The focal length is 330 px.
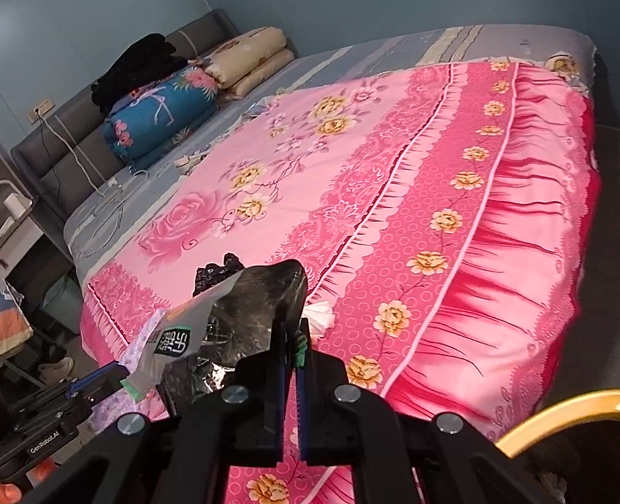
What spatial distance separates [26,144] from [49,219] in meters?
0.531

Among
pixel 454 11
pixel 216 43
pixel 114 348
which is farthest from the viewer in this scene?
pixel 216 43

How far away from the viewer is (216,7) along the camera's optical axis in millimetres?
2015

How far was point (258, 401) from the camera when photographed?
0.275 ft

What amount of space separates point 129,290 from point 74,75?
1869 millimetres

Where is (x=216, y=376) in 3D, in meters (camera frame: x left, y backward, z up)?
(0.033, -0.109, -0.045)

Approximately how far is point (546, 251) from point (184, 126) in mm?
1702

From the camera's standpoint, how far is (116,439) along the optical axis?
6.1 cm

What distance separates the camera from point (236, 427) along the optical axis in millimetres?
75

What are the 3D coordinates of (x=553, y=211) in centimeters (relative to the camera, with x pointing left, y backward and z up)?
(-34.6, -37.5, 5.4)

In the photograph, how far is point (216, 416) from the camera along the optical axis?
73 mm

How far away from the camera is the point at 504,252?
38.3 centimetres

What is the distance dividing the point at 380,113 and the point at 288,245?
44.8 centimetres

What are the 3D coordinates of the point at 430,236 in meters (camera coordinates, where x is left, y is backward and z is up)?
(-0.175, -0.461, 0.022)

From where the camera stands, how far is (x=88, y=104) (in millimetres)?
1595

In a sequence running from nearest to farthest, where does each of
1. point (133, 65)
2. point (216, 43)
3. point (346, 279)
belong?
point (346, 279) → point (133, 65) → point (216, 43)

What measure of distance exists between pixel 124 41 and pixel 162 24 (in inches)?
12.80

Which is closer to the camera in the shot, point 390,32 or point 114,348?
point 114,348

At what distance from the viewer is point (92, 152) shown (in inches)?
66.34

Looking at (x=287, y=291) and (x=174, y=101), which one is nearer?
(x=287, y=291)

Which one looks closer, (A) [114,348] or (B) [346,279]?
(B) [346,279]

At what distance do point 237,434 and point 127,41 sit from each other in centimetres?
257.2

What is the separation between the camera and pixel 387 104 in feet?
2.639
